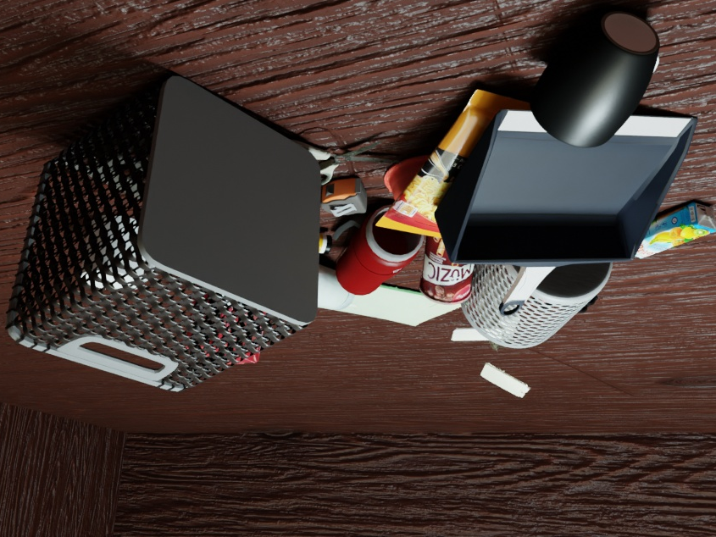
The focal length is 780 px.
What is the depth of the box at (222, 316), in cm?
133.6
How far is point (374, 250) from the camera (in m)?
1.077
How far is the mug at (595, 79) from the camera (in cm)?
68.3
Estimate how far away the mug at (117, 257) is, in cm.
119.1
